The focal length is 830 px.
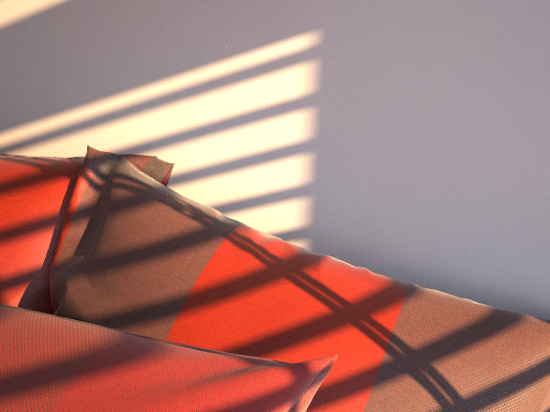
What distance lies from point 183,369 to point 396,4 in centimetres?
61

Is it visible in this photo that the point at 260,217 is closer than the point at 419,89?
No

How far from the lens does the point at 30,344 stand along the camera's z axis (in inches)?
36.3

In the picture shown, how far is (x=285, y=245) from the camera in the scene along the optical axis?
1.14 metres

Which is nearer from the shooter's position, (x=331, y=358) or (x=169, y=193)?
(x=331, y=358)

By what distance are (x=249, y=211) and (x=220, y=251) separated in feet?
0.90

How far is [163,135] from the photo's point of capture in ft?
4.64

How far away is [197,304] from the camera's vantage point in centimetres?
104

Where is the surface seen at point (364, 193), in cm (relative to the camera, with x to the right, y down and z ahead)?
(14, -2, 126)

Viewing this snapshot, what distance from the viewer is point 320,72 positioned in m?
1.25

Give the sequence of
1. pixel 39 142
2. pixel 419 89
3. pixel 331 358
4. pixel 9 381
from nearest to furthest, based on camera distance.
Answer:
1. pixel 331 358
2. pixel 9 381
3. pixel 419 89
4. pixel 39 142

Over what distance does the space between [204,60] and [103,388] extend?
2.13 ft

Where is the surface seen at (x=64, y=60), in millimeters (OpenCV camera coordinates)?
(-362, -250, 1479)

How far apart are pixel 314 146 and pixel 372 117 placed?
0.11 m

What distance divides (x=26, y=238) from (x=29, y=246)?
0.04 ft

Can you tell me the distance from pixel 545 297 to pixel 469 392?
0.25m

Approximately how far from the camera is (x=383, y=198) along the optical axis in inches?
49.0

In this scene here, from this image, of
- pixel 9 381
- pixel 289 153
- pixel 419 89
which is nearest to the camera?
pixel 9 381

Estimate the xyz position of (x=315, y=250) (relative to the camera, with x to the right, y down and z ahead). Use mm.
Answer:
(65, 70, 1324)

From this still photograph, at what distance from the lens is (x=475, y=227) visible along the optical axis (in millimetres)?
1185

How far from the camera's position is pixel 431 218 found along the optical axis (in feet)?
3.98

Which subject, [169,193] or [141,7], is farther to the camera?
[141,7]

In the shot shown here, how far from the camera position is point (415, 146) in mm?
1202
